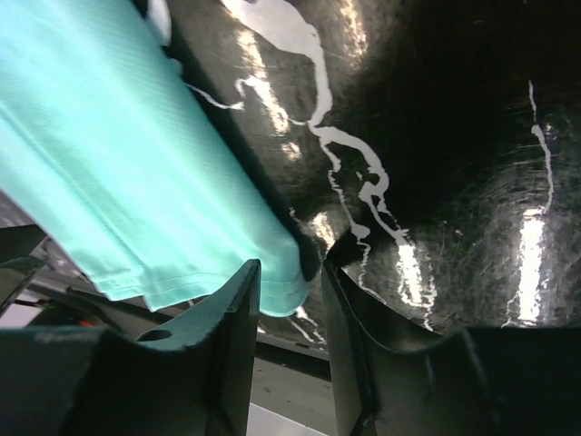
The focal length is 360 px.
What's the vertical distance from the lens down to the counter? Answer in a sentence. It's 8.6 cm up.
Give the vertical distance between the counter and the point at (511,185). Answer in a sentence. Its height is 0.0 cm.
